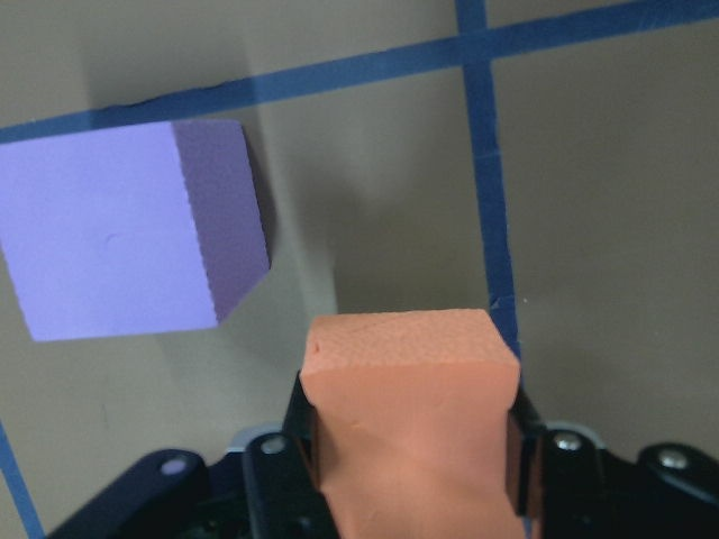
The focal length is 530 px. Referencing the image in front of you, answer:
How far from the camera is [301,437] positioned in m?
0.118

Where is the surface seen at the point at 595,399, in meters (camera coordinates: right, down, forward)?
(0.092, 0.053, 0.212)

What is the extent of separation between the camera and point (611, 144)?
185mm

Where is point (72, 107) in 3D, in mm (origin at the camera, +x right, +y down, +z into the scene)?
(-114, -62, 201)

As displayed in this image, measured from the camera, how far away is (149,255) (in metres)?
0.151

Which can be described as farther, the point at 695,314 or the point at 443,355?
the point at 695,314

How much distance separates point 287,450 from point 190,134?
3.66 inches

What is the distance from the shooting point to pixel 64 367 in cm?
23.3

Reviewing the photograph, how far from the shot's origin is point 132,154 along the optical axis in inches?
5.63

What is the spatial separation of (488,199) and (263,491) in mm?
137

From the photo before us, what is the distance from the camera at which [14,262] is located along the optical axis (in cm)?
15.6

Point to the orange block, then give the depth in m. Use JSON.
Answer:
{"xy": [410, 417], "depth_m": 0.133}

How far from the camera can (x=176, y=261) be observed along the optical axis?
5.91 inches

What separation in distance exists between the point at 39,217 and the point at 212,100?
0.075 meters

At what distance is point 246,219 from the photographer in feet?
0.620

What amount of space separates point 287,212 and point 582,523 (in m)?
0.153

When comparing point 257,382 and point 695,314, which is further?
point 257,382
